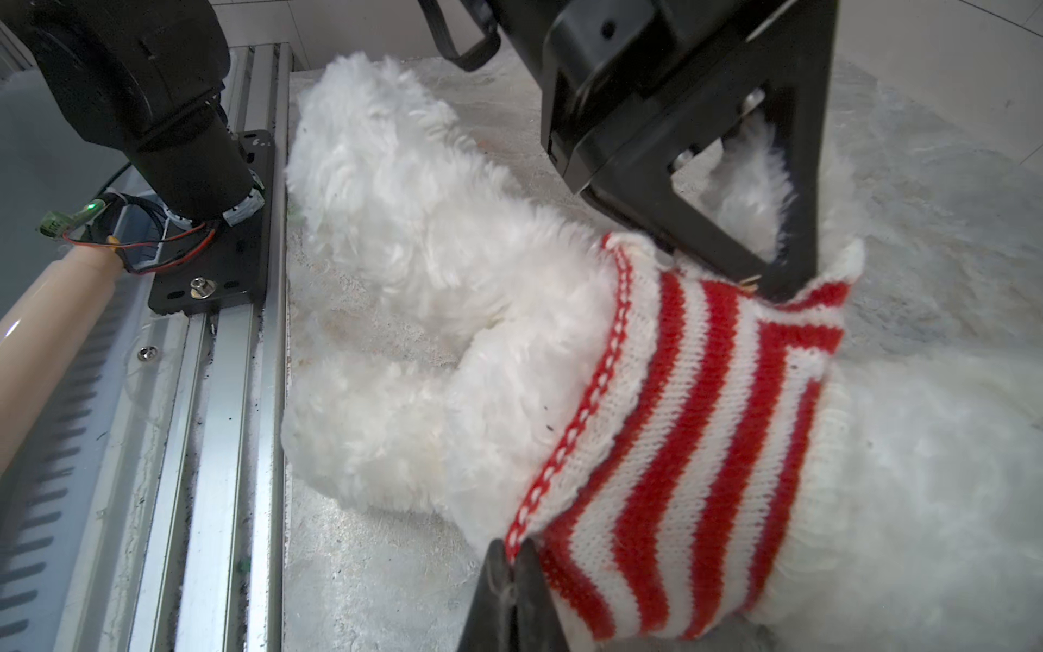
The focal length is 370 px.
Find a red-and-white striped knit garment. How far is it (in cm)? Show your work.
Pixel: (657, 506)
Edge pixels: (579, 405), (801, 469)
Span in pixels = √((801 - 579)² + (469 - 405)²) = 231 px
Actual span ≈ 6.0 cm
Depth = focal length × actual span / span in pixels = 370 × 6.0 / 231 = 9.6 cm
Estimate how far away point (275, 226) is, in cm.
30.3
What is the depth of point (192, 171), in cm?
25.4
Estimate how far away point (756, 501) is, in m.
0.094
